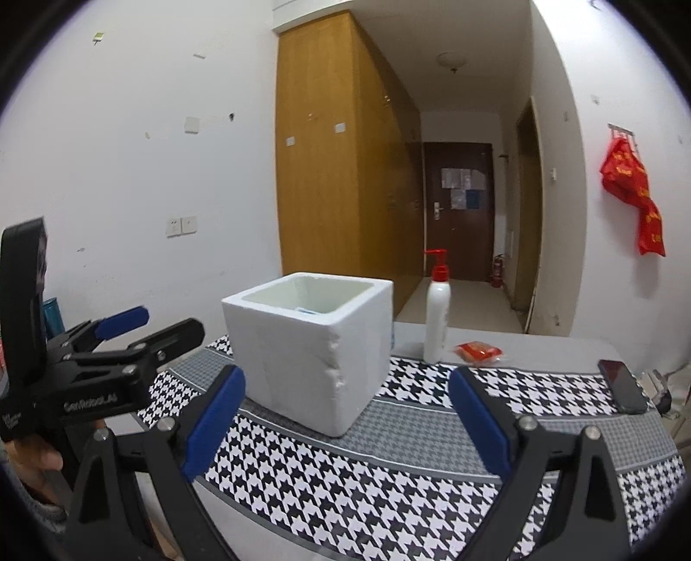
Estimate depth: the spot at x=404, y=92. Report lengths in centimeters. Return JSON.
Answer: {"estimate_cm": 236.2}
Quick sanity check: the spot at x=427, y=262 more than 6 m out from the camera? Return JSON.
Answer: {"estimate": false}
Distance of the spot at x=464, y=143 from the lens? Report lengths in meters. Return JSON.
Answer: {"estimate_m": 3.094}
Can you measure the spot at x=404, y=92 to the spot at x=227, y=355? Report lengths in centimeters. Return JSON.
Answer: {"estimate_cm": 322.6}
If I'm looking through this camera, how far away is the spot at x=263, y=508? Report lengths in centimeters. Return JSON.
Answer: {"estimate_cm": 19.4}
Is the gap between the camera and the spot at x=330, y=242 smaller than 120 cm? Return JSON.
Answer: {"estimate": false}
